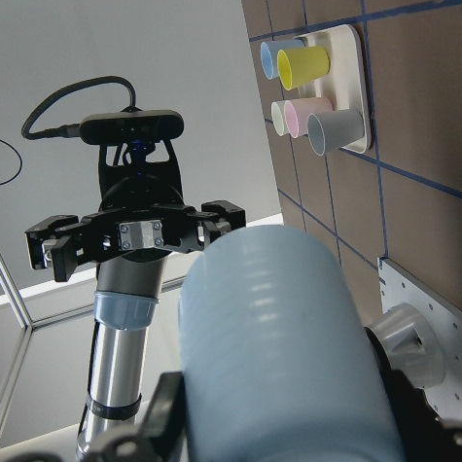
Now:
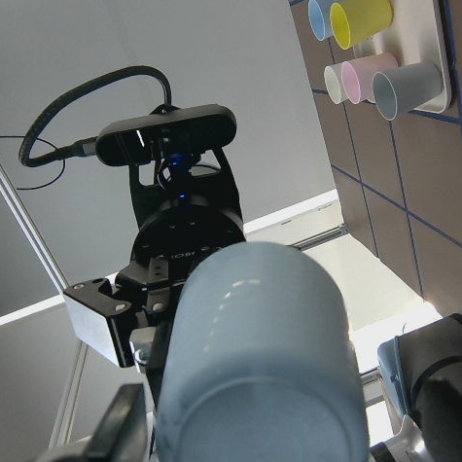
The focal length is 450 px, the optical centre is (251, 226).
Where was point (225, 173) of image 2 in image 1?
moved
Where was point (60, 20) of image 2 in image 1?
[30, 27]
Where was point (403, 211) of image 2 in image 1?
[333, 236]
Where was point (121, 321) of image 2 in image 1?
moved
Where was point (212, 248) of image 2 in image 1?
moved
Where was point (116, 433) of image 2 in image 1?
on the gripper
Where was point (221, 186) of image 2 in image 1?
moved
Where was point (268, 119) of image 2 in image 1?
[226, 140]
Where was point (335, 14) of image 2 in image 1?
[280, 59]
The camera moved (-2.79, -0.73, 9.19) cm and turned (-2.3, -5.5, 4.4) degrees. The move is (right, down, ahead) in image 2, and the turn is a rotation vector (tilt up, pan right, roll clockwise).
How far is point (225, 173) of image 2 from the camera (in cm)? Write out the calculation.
Match in image 1: it moved, so can't triangulate
Estimated depth ≈ 29.6 cm
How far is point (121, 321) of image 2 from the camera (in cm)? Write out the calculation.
Match in image 1: it moved, so can't triangulate
Estimated depth ≈ 21.0 cm
